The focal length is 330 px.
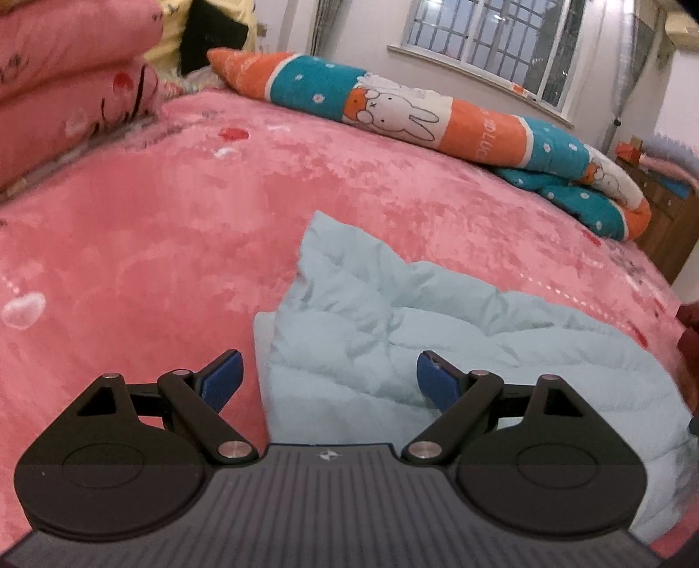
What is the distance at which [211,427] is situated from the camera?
0.067 m

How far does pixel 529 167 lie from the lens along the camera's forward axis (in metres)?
0.743

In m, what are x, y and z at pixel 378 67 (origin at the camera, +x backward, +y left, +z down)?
(-1.963, -0.328, -1.494)

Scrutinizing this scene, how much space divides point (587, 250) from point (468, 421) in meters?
0.689

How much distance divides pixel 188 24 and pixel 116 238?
1160 mm

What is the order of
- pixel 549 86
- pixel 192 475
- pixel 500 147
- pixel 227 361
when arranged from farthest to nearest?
pixel 549 86, pixel 500 147, pixel 227 361, pixel 192 475

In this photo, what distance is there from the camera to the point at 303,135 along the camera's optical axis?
0.615 m

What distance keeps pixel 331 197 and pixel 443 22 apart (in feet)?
7.904

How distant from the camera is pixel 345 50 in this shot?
1935mm

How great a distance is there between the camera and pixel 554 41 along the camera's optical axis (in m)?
1.545

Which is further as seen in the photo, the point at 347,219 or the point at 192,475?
the point at 347,219

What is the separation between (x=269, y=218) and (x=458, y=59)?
2426mm

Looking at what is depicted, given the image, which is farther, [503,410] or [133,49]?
[133,49]

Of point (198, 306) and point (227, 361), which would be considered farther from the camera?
point (198, 306)

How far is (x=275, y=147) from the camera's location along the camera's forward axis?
1.757 feet

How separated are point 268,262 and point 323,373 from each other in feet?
0.601

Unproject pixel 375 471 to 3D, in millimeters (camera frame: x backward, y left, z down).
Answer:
(-54, -8, 37)

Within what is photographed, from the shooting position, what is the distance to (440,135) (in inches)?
29.27

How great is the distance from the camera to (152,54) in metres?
0.807

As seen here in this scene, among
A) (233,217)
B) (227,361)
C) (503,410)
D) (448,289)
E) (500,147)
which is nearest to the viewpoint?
(503,410)

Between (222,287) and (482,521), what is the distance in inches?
10.10

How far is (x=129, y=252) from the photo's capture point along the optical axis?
26.9cm

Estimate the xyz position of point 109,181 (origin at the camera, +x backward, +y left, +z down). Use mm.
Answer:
(-363, 313, -132)
